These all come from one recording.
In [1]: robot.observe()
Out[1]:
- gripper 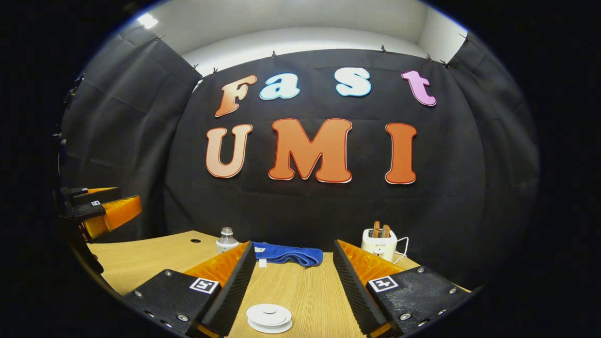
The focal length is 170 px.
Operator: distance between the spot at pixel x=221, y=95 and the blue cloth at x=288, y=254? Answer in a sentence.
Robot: The straight-line distance between the spot at pixel x=221, y=95 and the blue cloth at x=288, y=254 is 1.103 meters.
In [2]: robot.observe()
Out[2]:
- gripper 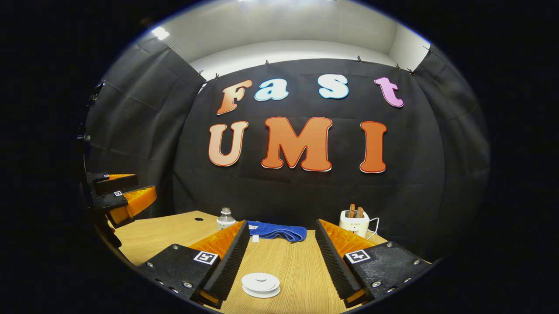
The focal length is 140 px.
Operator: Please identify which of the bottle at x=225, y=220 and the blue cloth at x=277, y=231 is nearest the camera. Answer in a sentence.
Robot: Of the bottle at x=225, y=220 and the blue cloth at x=277, y=231, the lower depth value goes to the bottle.
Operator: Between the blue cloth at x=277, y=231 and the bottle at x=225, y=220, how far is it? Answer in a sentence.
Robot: Going straight from the bottle at x=225, y=220 to the blue cloth at x=277, y=231 covers 0.273 meters.
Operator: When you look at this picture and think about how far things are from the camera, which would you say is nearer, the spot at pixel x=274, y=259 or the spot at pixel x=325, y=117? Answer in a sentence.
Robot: Of the spot at pixel x=325, y=117 and the spot at pixel x=274, y=259, the one nearer the lens is the spot at pixel x=274, y=259.
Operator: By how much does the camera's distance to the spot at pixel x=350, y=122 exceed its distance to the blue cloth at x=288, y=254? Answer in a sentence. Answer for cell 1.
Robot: Along the depth axis, the spot at pixel x=350, y=122 lies beyond the blue cloth at x=288, y=254 by 0.115 meters.
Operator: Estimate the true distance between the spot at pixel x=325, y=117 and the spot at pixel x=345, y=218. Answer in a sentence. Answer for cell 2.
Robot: Between the spot at pixel x=325, y=117 and the spot at pixel x=345, y=218, the distance is 0.556 meters.
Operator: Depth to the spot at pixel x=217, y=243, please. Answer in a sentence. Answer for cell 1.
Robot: The spot at pixel x=217, y=243 has a depth from the camera of 0.389 meters.
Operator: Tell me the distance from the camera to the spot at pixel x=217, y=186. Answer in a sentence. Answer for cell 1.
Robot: The range from the camera to the spot at pixel x=217, y=186 is 0.761 meters.
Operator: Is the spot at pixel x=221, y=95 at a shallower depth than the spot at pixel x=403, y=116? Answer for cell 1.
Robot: no
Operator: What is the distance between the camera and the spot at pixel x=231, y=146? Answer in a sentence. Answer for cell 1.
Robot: The spot at pixel x=231, y=146 is at a depth of 0.776 meters.
